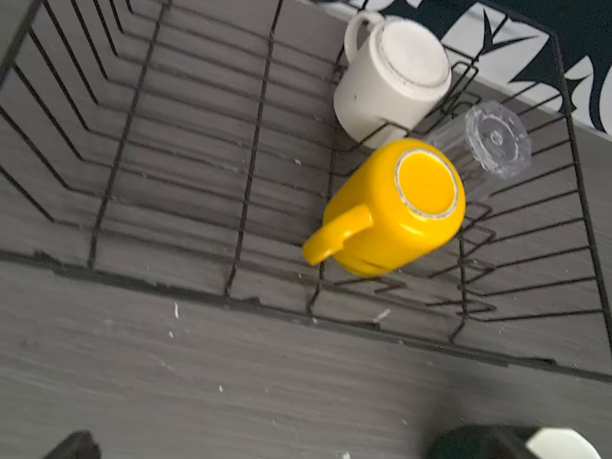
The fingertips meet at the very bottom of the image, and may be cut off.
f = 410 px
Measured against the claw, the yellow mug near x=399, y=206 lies right.
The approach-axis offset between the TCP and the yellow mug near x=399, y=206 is 18.1 centimeters.
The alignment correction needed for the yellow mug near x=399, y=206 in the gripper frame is 7.7 centimeters to the right and 2.0 centimeters down.
